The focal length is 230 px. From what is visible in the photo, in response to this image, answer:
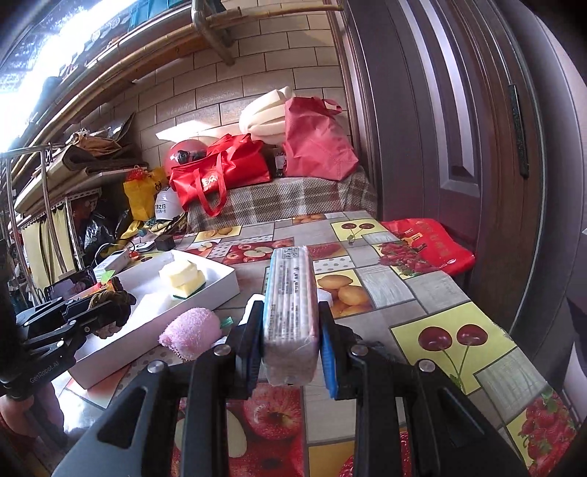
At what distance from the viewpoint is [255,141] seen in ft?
2.735

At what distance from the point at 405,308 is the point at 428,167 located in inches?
26.23

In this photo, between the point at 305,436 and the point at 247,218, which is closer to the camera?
the point at 305,436

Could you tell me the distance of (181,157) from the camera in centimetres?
87.5

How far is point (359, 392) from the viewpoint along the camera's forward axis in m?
0.060

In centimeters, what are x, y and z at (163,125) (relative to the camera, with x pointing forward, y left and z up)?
(102.6, 74.3, 72.2)

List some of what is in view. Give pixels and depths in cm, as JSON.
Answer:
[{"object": "blue tissue pack", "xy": [289, 312], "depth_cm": 10.4}, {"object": "fruit-pattern cloth", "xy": [433, 293], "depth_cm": 26.2}, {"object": "pink towel roll", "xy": [191, 332], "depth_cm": 21.7}]

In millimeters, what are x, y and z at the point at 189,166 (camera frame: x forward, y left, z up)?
(813, 412, 339)

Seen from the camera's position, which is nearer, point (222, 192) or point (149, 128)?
point (222, 192)

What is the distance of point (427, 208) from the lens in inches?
29.15

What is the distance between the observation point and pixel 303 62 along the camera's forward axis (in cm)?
89.8

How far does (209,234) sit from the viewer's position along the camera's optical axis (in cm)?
70.8

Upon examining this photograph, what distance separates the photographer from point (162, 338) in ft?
0.704

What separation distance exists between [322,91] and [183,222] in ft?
3.114

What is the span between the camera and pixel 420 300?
259mm

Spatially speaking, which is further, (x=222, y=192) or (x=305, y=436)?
(x=222, y=192)

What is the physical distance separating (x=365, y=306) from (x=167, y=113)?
1.391 metres

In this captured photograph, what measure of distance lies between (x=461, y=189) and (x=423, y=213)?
0.259m
